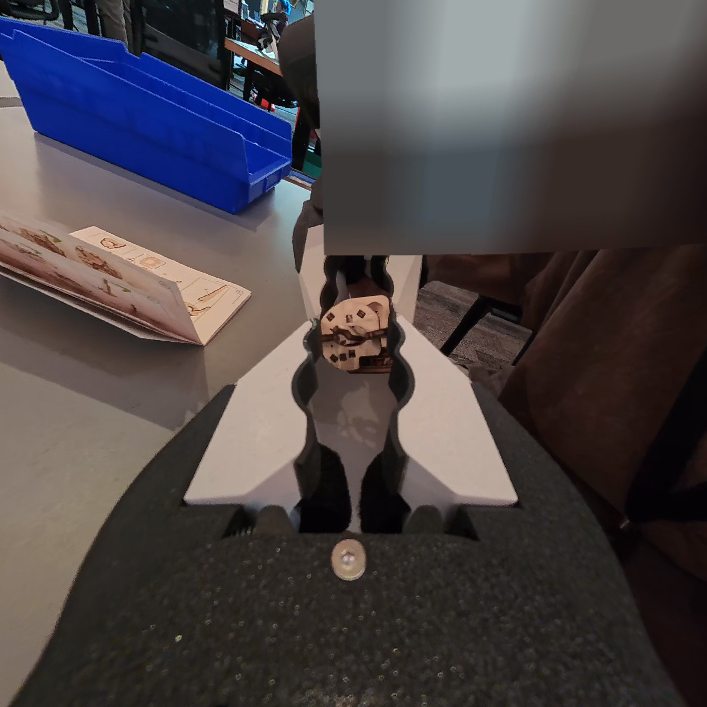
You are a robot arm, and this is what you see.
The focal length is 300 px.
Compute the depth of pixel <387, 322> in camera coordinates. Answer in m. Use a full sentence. Pixel <387, 322> appears at a camera distance of 0.136 m.
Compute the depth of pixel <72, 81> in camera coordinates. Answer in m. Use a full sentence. Pixel <72, 81> appears at a camera distance of 0.336 m.
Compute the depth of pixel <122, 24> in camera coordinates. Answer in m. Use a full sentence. Pixel <122, 24> appears at a camera distance of 2.313 m.
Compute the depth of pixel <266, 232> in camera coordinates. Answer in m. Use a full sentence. Pixel <266, 232> appears at a camera distance of 0.423 m.
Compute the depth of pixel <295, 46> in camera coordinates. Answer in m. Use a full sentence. Pixel <295, 46> appears at a camera distance of 0.157 m.
